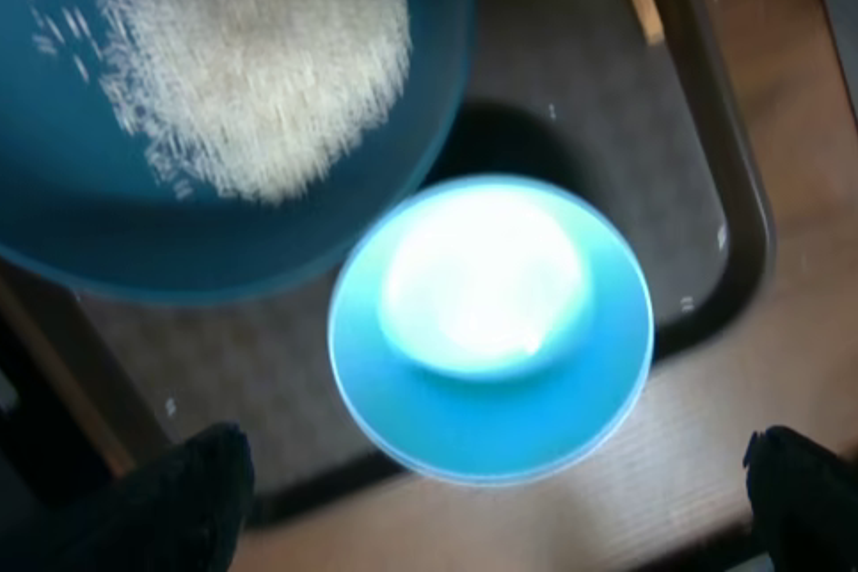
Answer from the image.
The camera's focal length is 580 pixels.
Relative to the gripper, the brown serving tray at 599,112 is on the right.
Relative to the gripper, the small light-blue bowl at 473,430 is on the left.
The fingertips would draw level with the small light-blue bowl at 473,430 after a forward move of 0.116 m.
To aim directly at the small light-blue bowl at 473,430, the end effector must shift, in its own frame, down.
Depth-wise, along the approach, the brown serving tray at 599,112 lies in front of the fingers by 0.171 m.
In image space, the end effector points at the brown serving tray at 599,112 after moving up.
